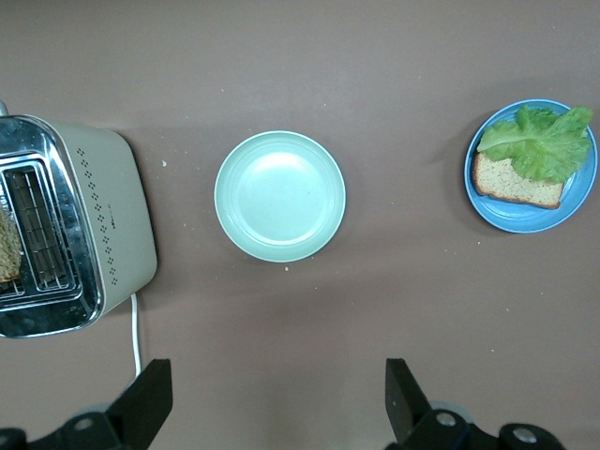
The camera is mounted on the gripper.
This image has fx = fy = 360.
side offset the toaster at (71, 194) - left 24 centimetres
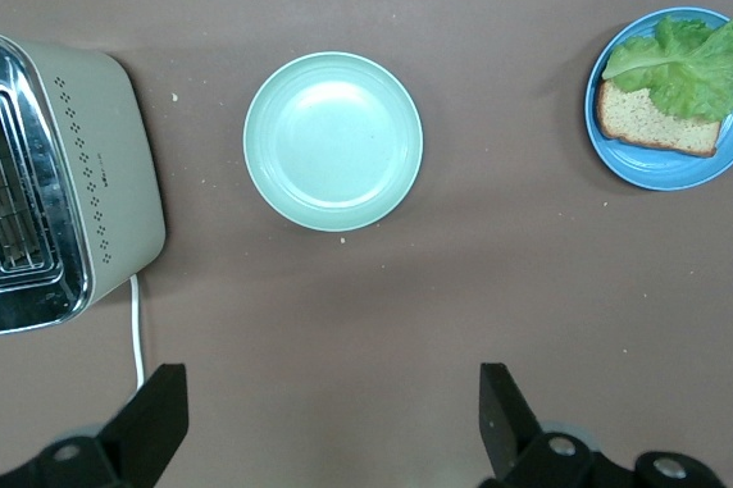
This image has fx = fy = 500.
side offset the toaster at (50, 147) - left 24 centimetres
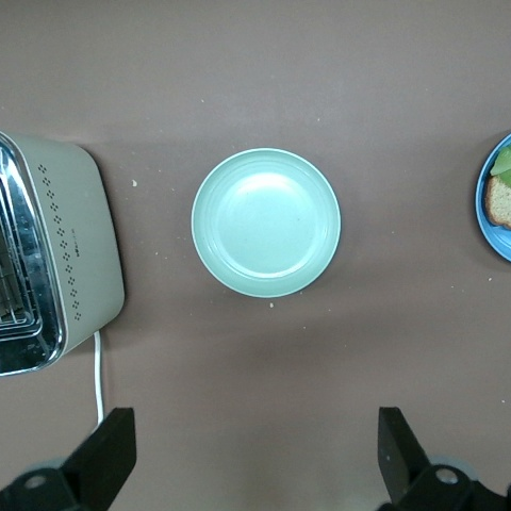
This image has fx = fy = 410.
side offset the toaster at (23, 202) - left 24 centimetres
